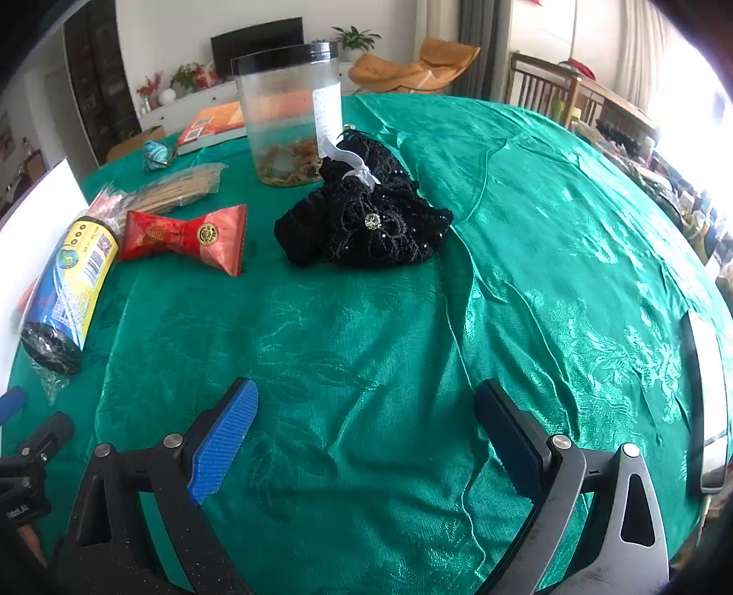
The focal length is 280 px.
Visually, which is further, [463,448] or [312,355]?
[312,355]

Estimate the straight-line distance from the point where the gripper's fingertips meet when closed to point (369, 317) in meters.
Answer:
0.03

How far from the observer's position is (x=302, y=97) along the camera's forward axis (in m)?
0.16

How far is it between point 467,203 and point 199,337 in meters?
0.20

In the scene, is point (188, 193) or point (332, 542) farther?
point (188, 193)

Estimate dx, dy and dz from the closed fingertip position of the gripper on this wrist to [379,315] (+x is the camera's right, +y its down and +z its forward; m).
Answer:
(0.007, -0.030, 0.009)

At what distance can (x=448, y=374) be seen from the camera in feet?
0.39

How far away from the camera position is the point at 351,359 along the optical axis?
0.408 ft

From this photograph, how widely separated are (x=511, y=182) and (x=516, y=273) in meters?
0.13

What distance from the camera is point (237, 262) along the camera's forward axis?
0.513 feet

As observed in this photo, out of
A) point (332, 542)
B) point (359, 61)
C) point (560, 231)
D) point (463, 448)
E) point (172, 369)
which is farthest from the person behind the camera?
point (359, 61)

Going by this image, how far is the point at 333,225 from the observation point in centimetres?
13.4

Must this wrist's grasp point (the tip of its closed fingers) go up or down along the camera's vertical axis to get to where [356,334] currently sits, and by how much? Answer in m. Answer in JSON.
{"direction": "up", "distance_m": 0.021}

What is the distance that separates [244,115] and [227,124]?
7.21 inches

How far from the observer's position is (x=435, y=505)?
8.5cm

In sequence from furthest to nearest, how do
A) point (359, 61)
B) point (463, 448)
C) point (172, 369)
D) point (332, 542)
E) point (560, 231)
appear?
1. point (359, 61)
2. point (560, 231)
3. point (172, 369)
4. point (463, 448)
5. point (332, 542)

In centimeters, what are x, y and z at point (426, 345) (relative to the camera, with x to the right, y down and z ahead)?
(2.9, 2.0, 12.7)

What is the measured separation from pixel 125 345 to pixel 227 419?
112 mm

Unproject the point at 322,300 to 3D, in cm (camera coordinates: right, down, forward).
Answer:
(-2.1, -0.1, 14.5)

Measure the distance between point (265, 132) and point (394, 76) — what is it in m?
1.75

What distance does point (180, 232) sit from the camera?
0.15m

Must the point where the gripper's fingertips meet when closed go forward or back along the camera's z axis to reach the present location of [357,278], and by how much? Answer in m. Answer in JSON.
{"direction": "forward", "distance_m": 0.024}

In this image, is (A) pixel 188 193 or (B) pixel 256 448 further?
(A) pixel 188 193

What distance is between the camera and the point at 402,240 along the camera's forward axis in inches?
5.58

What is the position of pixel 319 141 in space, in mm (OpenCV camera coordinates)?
(-34, -126, 195)

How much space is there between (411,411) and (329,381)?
1.47 inches

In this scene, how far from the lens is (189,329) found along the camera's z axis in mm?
135
